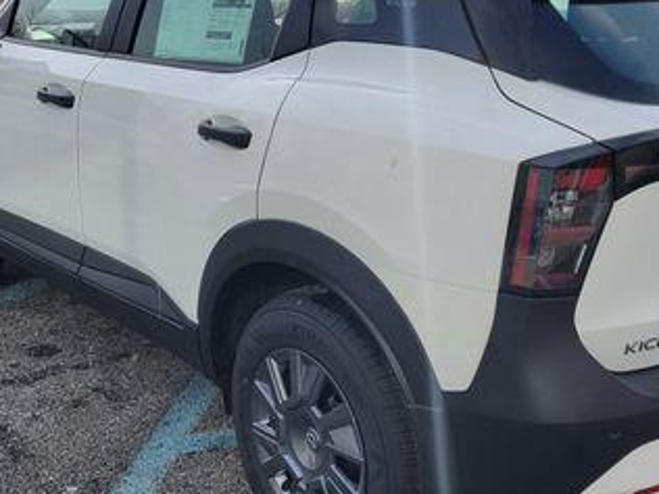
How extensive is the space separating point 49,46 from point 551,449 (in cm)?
245

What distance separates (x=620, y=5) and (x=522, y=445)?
1072mm

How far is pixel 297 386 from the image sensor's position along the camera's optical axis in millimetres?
2588

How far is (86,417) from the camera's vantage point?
3.59 metres

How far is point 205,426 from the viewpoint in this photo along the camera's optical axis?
353 cm

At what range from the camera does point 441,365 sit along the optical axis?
2.15 metres

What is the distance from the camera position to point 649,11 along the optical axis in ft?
7.92

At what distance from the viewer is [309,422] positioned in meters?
2.58

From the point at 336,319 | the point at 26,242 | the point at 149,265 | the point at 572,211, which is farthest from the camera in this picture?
the point at 26,242

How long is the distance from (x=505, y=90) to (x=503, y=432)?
715 millimetres

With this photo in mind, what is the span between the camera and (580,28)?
89.1 inches

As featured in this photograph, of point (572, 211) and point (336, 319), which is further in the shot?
point (336, 319)

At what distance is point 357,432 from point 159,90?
120cm

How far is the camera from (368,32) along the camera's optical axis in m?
2.45

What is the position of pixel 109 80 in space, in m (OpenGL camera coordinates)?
(-0.69, 0.52, -3.22)

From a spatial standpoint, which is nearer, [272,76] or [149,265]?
[272,76]

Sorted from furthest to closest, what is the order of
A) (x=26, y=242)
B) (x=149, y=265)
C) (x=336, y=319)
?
(x=26, y=242)
(x=149, y=265)
(x=336, y=319)

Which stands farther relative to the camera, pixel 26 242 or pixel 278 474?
pixel 26 242

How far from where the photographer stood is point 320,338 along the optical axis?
2.41 metres

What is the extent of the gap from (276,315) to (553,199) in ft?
2.84

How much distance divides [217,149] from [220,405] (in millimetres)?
1267

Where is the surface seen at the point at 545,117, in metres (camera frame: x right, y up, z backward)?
(0.44, 0.26, -2.04)

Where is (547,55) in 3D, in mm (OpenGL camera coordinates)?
(473, 416, -2177)
